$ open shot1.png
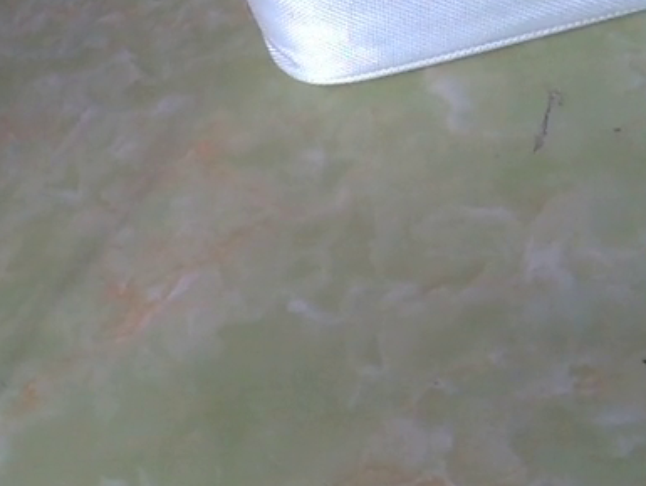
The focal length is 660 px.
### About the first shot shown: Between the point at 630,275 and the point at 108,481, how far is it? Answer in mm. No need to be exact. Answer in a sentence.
The Euclidean distance from the point at 108,481 to the point at 630,275 measures 178 millimetres.

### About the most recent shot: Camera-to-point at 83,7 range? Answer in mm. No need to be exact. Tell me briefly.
The point at 83,7 sits 351 millimetres from the camera.

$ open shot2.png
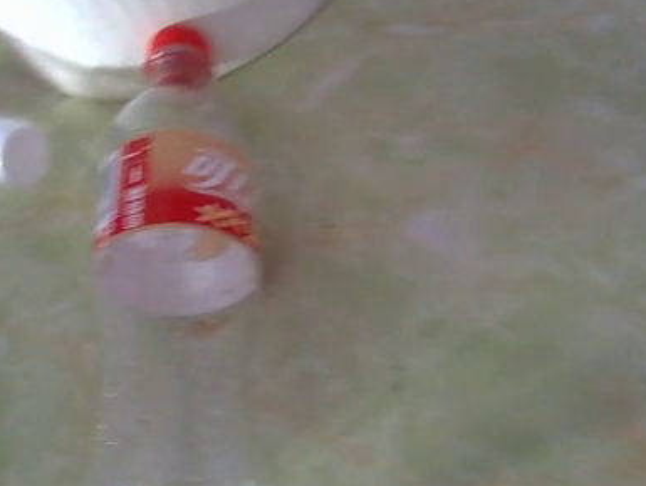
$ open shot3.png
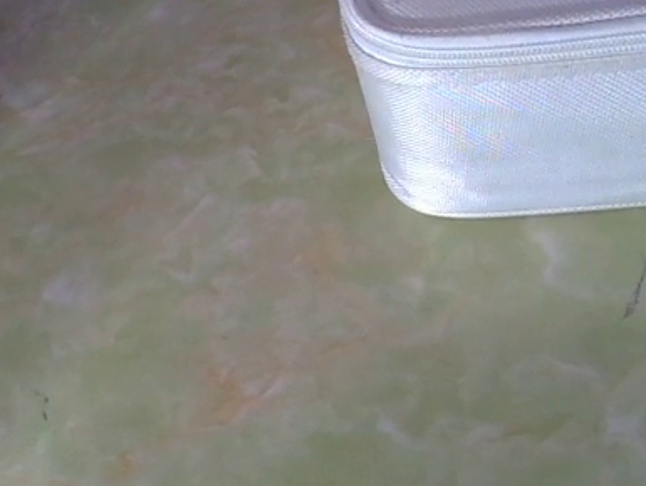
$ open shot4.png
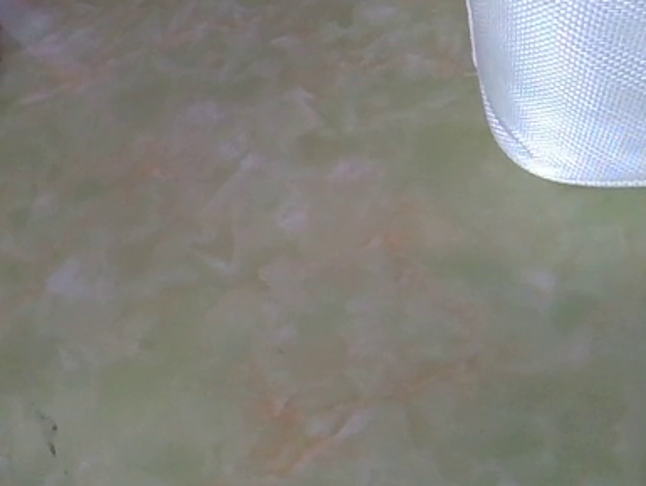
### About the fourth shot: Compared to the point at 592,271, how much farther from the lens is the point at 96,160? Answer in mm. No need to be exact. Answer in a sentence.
Behind the point at 592,271, at a greater camera distance, sits the point at 96,160, by 96 millimetres.

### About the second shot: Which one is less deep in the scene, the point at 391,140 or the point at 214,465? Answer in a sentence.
The point at 391,140 and the point at 214,465 differ in depth, and the closer of them is the point at 214,465.

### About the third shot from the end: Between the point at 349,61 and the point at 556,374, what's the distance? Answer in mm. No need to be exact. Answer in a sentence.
Between the point at 349,61 and the point at 556,374, the distance is 183 millimetres.

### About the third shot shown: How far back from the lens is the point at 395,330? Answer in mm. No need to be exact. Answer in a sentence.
The camera sees the point at 395,330 at a depth of 261 millimetres.

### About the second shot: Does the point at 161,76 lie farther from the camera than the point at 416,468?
yes

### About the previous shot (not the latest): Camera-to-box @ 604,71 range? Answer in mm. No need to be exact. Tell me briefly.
Measured from the camera, the box @ 604,71 is 212 millimetres away.

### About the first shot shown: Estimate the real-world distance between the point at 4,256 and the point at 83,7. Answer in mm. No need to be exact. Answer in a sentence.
The direct distance between the point at 4,256 and the point at 83,7 works out to 149 millimetres.

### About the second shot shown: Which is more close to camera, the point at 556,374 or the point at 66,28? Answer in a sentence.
Between the point at 556,374 and the point at 66,28, the one closer to the camera is the point at 556,374.

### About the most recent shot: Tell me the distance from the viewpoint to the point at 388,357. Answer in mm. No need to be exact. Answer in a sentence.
The z-distance from the camera to the point at 388,357 is 198 millimetres.

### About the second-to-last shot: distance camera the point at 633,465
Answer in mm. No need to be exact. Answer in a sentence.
The distance between the lens and the point at 633,465 is 209 millimetres.

